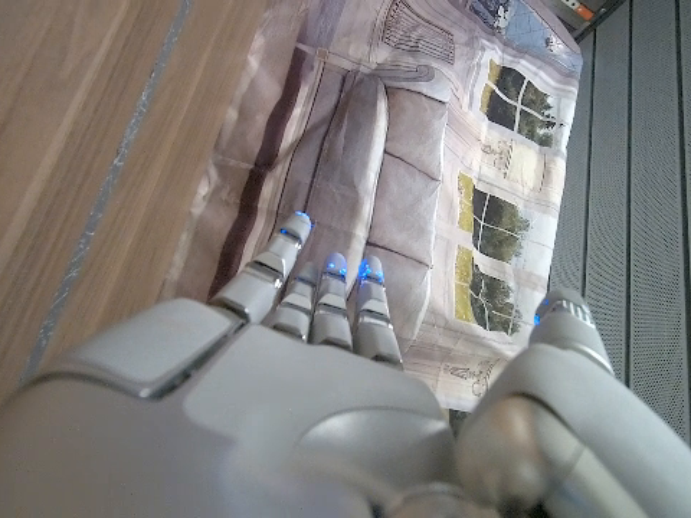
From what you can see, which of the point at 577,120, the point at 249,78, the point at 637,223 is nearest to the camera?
the point at 249,78

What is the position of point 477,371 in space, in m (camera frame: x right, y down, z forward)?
(0.291, 0.230, 0.683)

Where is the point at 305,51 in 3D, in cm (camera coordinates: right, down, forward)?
(-8.3, -41.4, 71.8)

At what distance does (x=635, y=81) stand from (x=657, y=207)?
680 millimetres

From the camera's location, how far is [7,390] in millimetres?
257

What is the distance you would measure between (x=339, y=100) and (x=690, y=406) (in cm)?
135.8

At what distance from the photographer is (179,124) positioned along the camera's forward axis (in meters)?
0.431

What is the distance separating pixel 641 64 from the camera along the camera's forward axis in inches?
59.07

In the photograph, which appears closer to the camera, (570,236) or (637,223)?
(637,223)

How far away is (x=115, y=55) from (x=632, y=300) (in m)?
1.643

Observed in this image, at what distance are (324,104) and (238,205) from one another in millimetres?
272

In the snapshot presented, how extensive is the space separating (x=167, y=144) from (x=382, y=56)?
544 millimetres

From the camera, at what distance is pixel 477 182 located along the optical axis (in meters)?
0.785

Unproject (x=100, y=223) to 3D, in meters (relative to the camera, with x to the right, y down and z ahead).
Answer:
(-0.226, -0.029, 0.316)

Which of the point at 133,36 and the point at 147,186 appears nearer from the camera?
the point at 133,36

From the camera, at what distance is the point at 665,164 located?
1253 mm

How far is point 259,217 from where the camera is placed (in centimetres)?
57.7

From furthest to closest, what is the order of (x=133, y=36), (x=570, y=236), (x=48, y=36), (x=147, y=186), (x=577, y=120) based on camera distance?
(x=577, y=120)
(x=570, y=236)
(x=147, y=186)
(x=133, y=36)
(x=48, y=36)

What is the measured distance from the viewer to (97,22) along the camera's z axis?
0.242 m

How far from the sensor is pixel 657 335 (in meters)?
1.081

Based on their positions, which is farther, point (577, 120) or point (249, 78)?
point (577, 120)

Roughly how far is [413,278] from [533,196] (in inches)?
17.90

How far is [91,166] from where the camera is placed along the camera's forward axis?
28.1 cm
